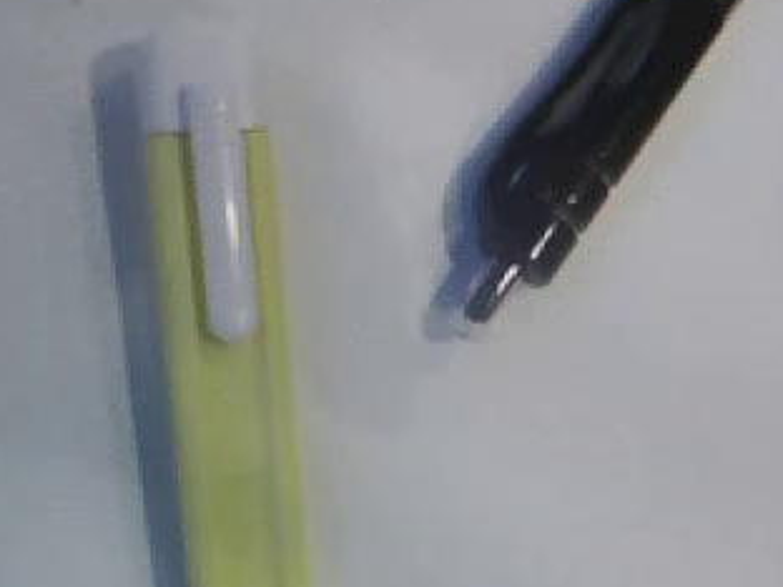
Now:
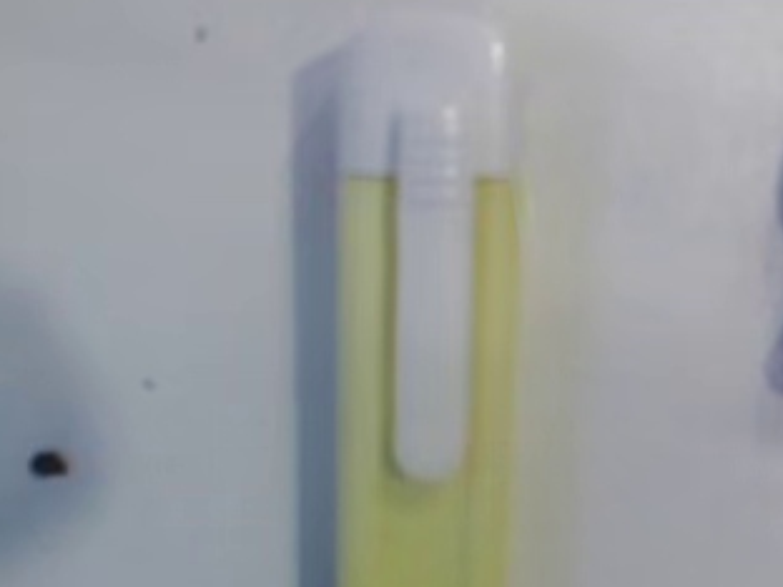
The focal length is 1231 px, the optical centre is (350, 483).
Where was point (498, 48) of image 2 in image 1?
[275, 60]
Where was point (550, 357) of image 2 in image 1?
[280, 282]
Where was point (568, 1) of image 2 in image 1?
[325, 41]
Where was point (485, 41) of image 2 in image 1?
[267, 53]
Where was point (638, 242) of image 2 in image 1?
[350, 214]
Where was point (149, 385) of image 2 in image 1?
out of view
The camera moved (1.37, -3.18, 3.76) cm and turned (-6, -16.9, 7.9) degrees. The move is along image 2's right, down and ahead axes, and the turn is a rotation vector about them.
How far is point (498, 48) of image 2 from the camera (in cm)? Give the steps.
Same point in image 1: (275, 60)
Lens distortion: small
Corrected for the turn = (275, 60) rotated by (6, 16.9, -7.9) degrees = (576, -111)
Disparity in y = -111 - 48 = -159 px
Pixels from centre = -111 - 483 = -594 px
Depth = (focal length × move down - pixels from centre × move ahead) / disparity = (1231 × (-3.18) - (-594) × 3.76) / (-159) = (-3914.58 - (-2233.44)) / (-159) = -1681.14 / (-159) = 10.6 cm
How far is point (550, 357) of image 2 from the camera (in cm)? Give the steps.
Same point in image 1: (280, 282)
Lens distortion: small
Corrected for the turn = (280, 282) rotated by (6, 16.9, -7.9) degrees = (613, 126)
Disparity in y = 126 - 357 = -231 px
Pixels from centre = 126 - 483 = -357 px
Depth = (focal length × move down - pixels from centre × move ahead) / disparity = (1231 × (-3.18) - (-357) × 3.76) / (-231) = (-3914.58 - (-1342.32)) / (-231) = -2572.26 / (-231) = 11.1 cm
